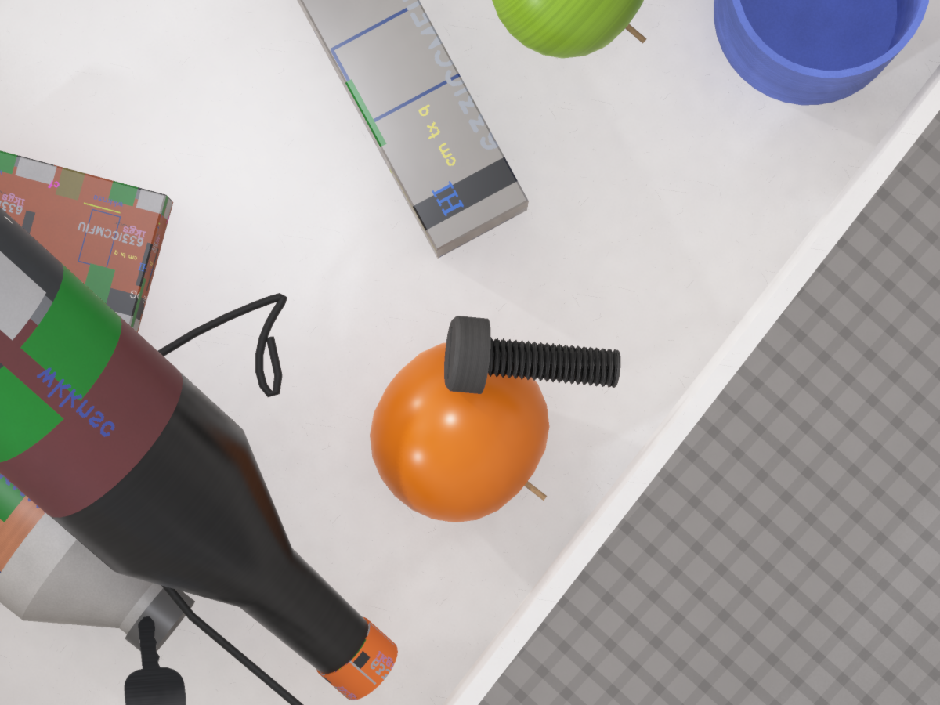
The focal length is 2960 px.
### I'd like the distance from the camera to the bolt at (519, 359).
The depth is 118 centimetres.

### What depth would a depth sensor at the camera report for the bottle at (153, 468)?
Maybe 113 centimetres.

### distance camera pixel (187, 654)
It's 126 centimetres away.

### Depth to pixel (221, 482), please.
The depth is 114 centimetres.

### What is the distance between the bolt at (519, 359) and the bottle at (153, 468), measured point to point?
Estimated: 15 centimetres.

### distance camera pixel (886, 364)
Estimated at 127 centimetres.

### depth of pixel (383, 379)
Close to 126 centimetres.

